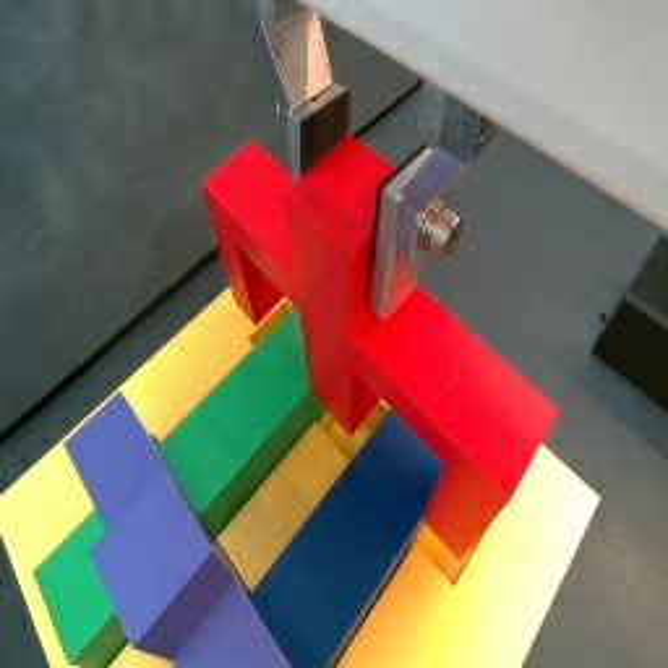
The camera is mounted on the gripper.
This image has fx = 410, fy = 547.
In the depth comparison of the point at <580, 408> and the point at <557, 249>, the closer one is the point at <580, 408>.
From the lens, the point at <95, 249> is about 0.317 meters away.
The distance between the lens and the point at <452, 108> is 0.098 meters.
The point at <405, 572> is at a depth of 0.198 meters.
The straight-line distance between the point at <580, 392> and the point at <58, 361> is 0.391 meters.
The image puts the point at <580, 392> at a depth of 0.298 meters.
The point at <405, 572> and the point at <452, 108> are 0.163 meters apart.
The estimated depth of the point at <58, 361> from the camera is 0.308 meters.
